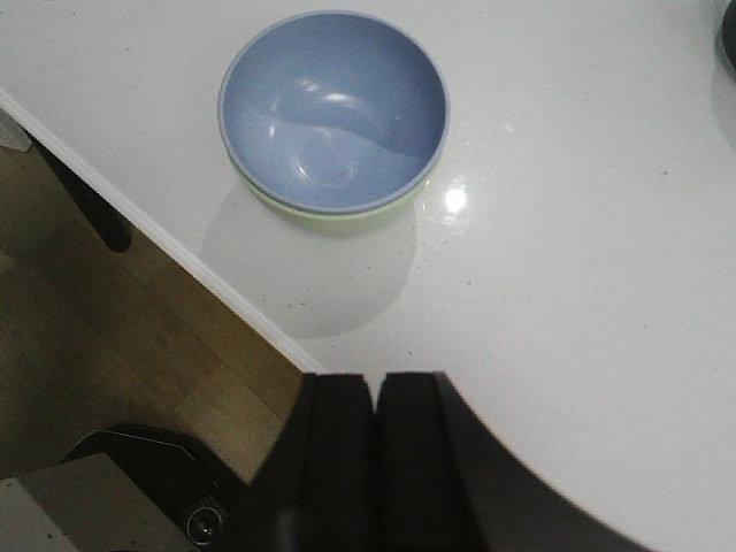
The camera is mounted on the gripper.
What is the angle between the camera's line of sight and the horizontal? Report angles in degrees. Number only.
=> 65
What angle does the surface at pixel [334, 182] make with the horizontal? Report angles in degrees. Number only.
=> 15
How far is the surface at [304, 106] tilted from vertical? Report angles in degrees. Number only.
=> 32
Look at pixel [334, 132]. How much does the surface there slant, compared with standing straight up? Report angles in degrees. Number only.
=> 62
